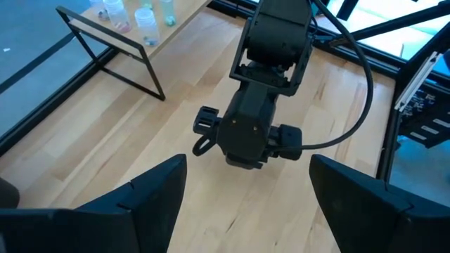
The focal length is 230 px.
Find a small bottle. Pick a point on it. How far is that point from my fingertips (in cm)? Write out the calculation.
Where the fingertips would meet: pixel (248, 168), depth ≈ 11.0 cm
Small bottle: pixel (144, 16), depth ≈ 39.8 cm
Ahead = object depth − fingertip depth = 39.8 − 11.0 = 28.8 cm
Right of the fingertips ≈ -15.6 cm
Down from the fingertips ≈ -21.7 cm
Straight-line distance = √(ahead² + right² + down²) = √(28.8² + (-15.6)² + (-21.7)²) = 39.3 cm
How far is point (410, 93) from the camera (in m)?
0.573
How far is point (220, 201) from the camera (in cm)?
45.3
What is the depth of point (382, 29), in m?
0.552
